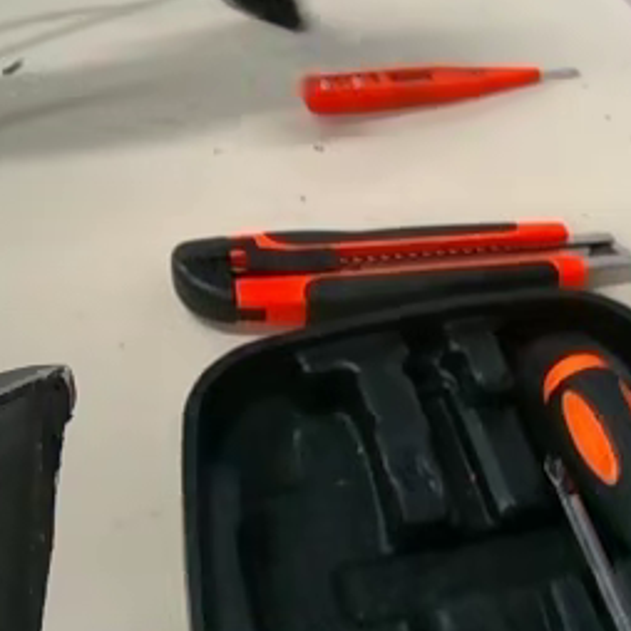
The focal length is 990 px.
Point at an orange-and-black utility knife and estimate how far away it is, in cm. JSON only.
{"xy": [296, 276], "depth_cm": 31.6}
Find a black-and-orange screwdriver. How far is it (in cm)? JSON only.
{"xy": [594, 423], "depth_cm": 26.3}
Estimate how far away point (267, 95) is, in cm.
41.5
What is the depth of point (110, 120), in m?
0.406
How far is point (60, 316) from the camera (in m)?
0.331
